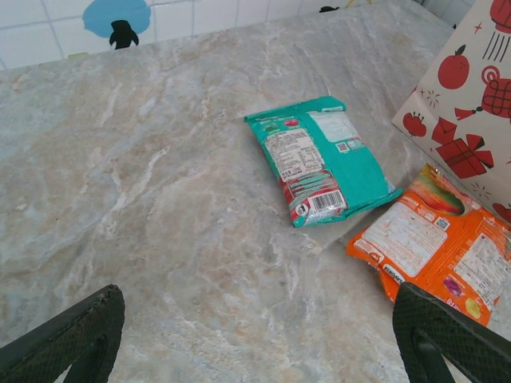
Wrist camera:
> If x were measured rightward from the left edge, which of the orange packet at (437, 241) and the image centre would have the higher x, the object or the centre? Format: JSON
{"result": "the object"}
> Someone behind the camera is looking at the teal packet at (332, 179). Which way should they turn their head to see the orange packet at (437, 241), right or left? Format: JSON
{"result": "right"}
